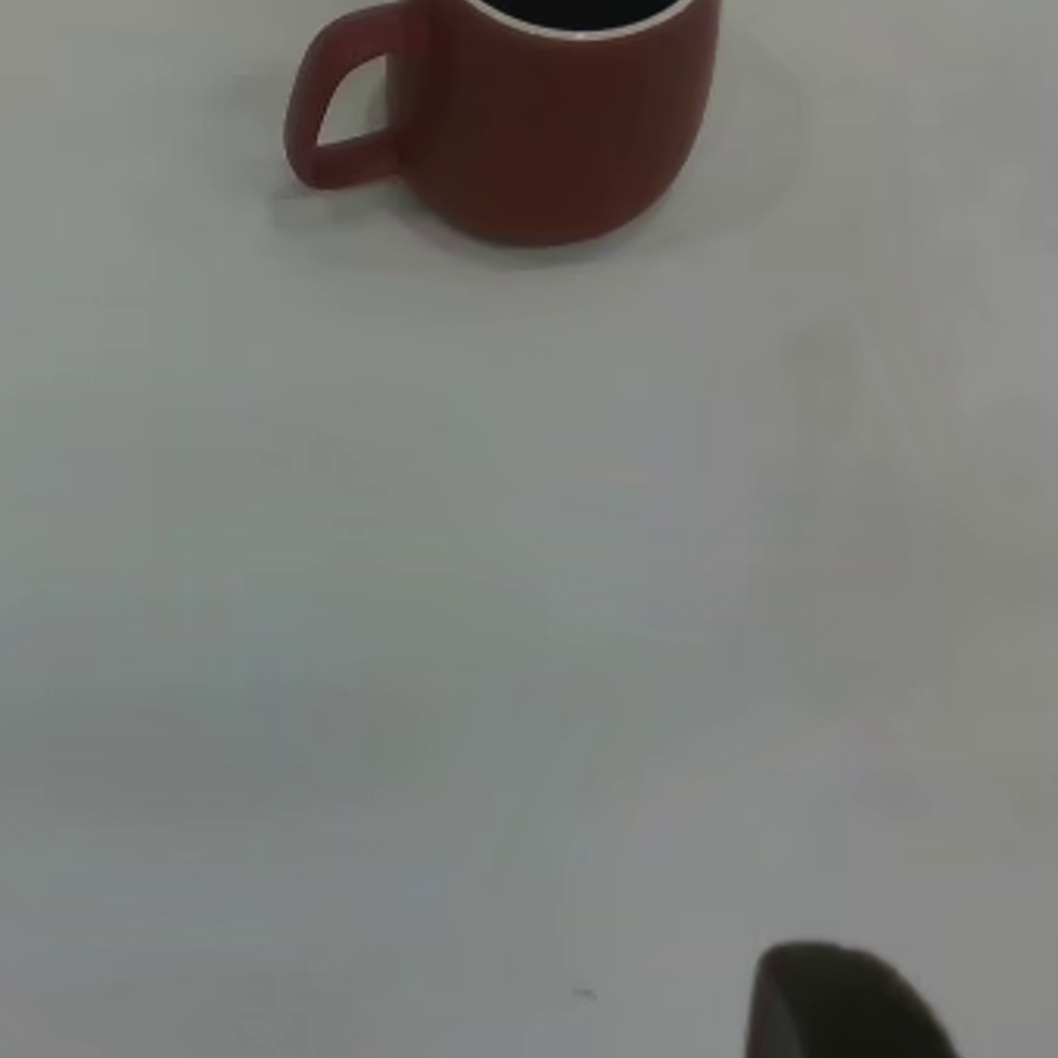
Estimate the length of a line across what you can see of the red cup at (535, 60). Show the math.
Actual span ≈ 11.1 cm
Endpoints: (303, 60), (714, 60)
Span in pixels = 714 − 303 = 411 px
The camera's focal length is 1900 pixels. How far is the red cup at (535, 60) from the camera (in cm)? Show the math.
Depth = focal length × actual span ÷ span in pixels = 1900 × 11.1 ÷ 411 = 51.3 cm
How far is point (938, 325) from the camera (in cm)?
55.6
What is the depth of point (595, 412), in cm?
54.7
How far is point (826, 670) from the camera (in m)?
0.508
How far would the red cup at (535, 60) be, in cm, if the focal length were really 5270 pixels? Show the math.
Depth = focal length × actual span ÷ span in pixels = 5270 × 11.1 ÷ 411 = 142.3 cm
